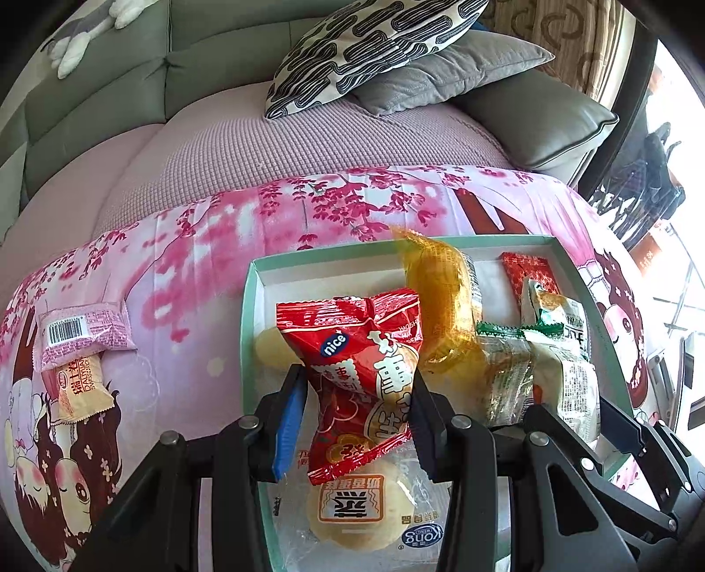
Prompt: how far between the surface at (344, 151) and the surface at (461, 143)
[A] 197 millimetres [B] 628 millimetres [C] 1120 millimetres [D] 352 millimetres
Response: [A]

Prompt: Give me the range from the camera to the surface at (330, 339).
[A] 98 millimetres [B] 906 millimetres [C] 432 millimetres [D] 206 millimetres
Response: [A]

Prompt: Taking the surface at (369, 306) as the closer one, how much farther is the surface at (461, 143)?
[A] 394 millimetres [B] 659 millimetres [C] 236 millimetres [D] 1102 millimetres
Response: [C]

Prompt: From where this photo was taken, how far away is the surface at (344, 151)?
[A] 157 millimetres [B] 309 millimetres [C] 112 millimetres [D] 220 millimetres
Response: [B]

Prompt: Is it the surface at (419, 99) or the surface at (484, 374) that's closer to the camera?
[A] the surface at (419, 99) [B] the surface at (484, 374)
Response: [B]

Prompt: How far apart are the surface at (419, 99) and the surface at (369, 306) in real space, point to point?
[A] 419 millimetres [B] 151 millimetres [C] 252 millimetres
Response: [A]

Prompt: What distance is there between the surface at (484, 374) and the surface at (438, 171)?
[A] 254 millimetres [B] 140 millimetres [C] 459 millimetres [D] 831 millimetres
Response: [A]

Prompt: Range to the surface at (438, 171)?
[A] 747 millimetres [B] 292 millimetres [C] 1195 millimetres [D] 467 millimetres
Response: [B]

